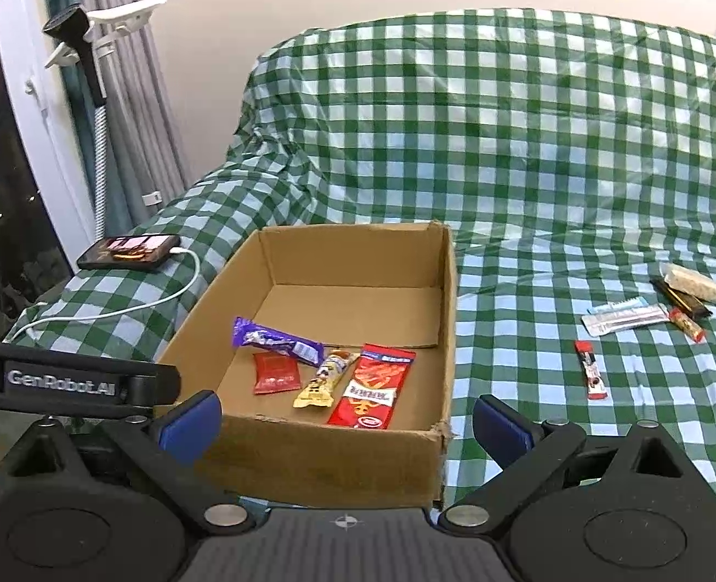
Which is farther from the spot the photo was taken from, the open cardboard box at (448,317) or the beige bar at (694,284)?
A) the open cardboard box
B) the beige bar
B
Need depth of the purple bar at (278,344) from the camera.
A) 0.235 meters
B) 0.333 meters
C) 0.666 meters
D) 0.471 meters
D
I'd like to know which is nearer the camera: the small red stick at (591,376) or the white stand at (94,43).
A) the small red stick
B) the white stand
A
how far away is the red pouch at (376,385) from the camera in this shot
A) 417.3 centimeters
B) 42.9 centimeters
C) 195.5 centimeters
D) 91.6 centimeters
B
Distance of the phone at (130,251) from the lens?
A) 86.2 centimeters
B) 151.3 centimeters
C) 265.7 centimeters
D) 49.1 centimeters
D
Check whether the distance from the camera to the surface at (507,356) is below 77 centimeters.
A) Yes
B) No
A
